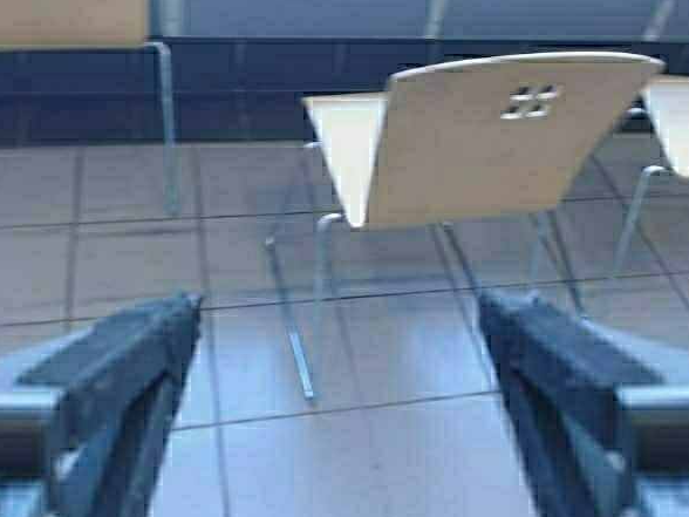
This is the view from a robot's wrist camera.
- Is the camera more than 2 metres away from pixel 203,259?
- No.
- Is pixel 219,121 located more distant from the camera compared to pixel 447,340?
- Yes.
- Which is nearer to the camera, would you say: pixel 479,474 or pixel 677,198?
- Pixel 479,474.
